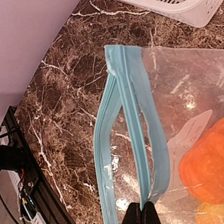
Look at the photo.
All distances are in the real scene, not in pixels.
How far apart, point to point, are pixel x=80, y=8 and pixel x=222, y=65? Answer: 43.5 centimeters
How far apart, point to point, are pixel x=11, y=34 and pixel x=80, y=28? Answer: 21.3 centimeters
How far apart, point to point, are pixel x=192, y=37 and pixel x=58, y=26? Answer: 43.5 centimeters
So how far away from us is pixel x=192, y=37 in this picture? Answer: 31.6 centimeters
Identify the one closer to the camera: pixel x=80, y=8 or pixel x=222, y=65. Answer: pixel x=222, y=65
